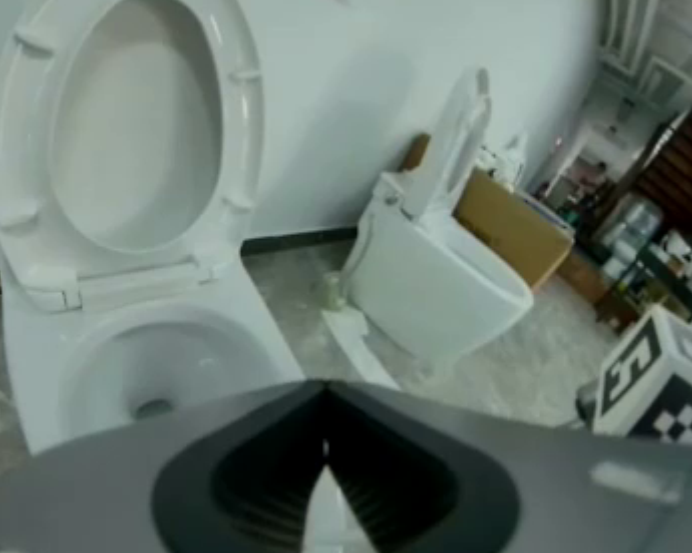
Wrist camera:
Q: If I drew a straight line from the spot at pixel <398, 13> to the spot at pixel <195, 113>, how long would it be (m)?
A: About 0.835 m, straight-line.
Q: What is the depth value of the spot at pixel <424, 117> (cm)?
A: The depth is 125.1 cm.
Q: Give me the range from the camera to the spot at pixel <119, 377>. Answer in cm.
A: Looks like 42.5 cm.
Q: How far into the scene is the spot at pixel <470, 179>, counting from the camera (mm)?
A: I'd estimate 1212 mm.
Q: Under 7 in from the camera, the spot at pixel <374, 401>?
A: Yes
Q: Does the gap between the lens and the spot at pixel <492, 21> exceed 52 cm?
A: Yes
